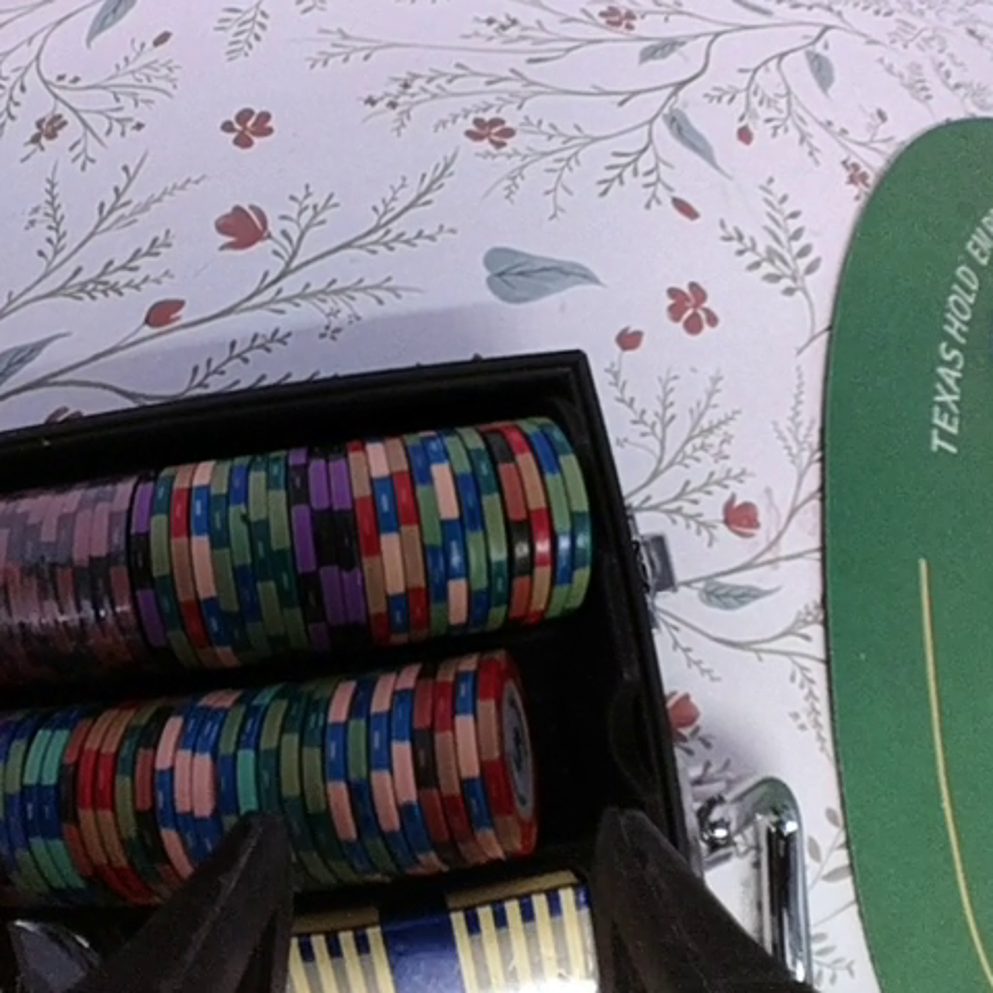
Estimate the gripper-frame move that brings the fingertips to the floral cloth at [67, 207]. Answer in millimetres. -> Move the gripper 112 mm left, 85 mm up and 134 mm forward.
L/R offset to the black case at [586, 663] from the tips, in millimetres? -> Estimate: 27 mm right.
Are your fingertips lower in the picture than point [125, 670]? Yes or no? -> Yes.
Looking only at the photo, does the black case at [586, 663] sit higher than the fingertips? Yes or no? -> Yes.
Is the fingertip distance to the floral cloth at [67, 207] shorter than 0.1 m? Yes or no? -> no
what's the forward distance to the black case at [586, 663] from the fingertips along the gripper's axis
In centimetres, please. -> About 3.9 cm.
